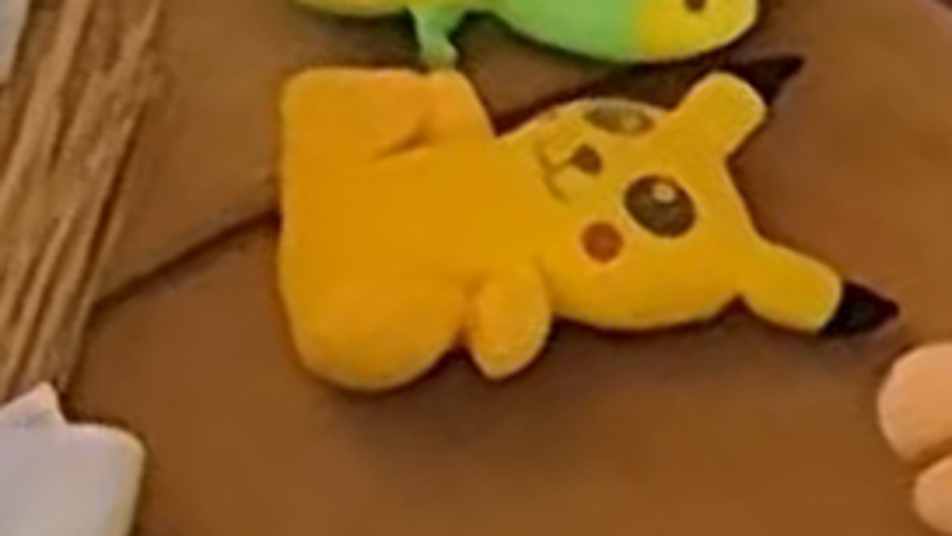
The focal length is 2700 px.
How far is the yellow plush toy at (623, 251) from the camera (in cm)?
94.3
